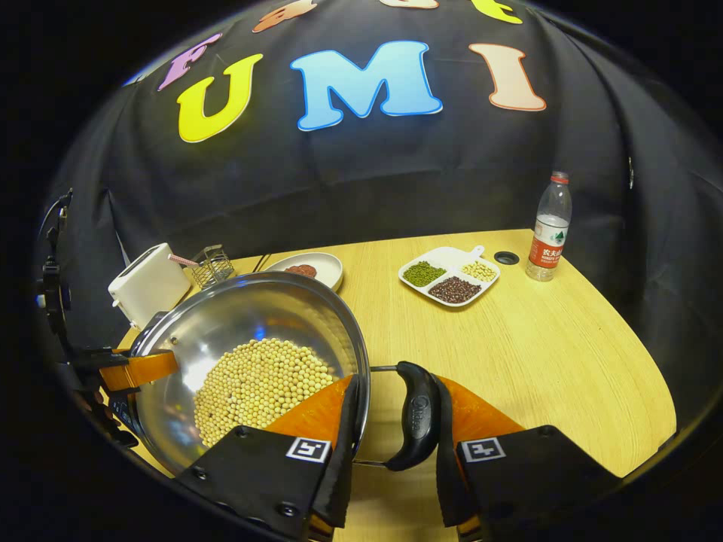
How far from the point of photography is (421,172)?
543mm

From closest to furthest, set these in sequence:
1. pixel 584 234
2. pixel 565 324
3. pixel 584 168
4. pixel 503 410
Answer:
1. pixel 503 410
2. pixel 565 324
3. pixel 584 168
4. pixel 584 234

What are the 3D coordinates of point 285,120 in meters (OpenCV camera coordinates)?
(-0.210, -0.434, 0.482)

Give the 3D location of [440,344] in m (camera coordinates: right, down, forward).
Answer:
(0.108, 0.117, 0.311)

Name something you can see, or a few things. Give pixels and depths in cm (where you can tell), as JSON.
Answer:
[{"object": "water bottle", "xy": [549, 229]}, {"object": "wooden table", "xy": [528, 354], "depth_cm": 25.1}, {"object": "pot", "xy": [242, 316], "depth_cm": 25.2}]

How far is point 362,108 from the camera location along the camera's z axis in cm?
46.0

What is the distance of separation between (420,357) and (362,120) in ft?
1.91

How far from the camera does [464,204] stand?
0.57 meters

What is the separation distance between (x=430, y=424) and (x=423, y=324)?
282 mm

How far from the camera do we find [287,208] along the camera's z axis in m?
0.63

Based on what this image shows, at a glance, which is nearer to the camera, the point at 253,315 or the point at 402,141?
the point at 253,315

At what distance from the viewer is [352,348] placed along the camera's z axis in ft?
0.53

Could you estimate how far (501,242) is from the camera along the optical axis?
527 millimetres

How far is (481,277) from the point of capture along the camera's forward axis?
404 mm

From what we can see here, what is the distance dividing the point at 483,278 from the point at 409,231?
0.29 m

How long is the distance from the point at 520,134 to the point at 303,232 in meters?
0.68

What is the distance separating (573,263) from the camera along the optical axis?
55.2cm

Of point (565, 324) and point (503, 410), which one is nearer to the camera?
point (503, 410)
